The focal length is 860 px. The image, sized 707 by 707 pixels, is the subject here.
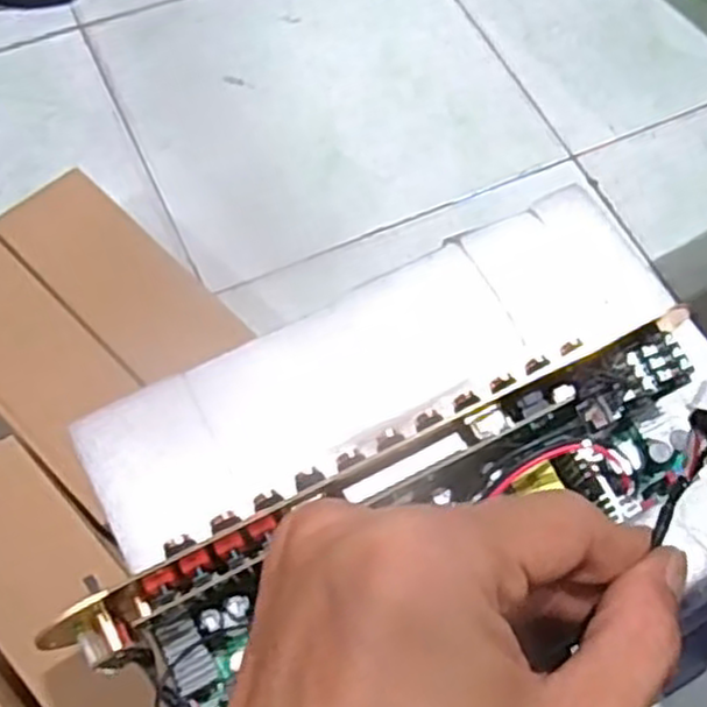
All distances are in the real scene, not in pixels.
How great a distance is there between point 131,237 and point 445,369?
44.0 cm

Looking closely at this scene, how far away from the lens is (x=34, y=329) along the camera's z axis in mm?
739

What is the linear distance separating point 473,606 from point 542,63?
905mm

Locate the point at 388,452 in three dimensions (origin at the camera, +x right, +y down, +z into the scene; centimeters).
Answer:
(1.5, 4.0, 34.1)

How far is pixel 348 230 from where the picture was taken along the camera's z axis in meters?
0.862

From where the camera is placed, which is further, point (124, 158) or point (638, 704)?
point (124, 158)

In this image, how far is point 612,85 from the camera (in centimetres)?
91.7

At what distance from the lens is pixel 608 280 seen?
16.97 inches

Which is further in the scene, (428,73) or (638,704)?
(428,73)

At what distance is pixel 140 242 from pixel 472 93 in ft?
1.291

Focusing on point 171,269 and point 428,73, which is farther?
point 428,73

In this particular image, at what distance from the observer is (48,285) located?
757 mm

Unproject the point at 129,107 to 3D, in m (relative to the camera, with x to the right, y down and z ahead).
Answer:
(-0.223, -0.253, 0.964)

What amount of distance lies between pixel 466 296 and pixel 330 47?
624 millimetres

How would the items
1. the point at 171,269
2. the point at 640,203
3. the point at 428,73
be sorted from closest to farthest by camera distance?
the point at 171,269 < the point at 640,203 < the point at 428,73

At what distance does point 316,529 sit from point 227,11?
0.953m

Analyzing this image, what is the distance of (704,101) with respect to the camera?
0.909 m

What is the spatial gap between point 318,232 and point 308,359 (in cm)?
44.8

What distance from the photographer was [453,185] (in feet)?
2.898

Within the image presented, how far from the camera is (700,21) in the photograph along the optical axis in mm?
974

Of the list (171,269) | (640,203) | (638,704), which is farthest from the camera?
(640,203)

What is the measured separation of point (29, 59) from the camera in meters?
1.004

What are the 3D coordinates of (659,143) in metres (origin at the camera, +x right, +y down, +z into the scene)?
(0.326, -0.222, 0.882)
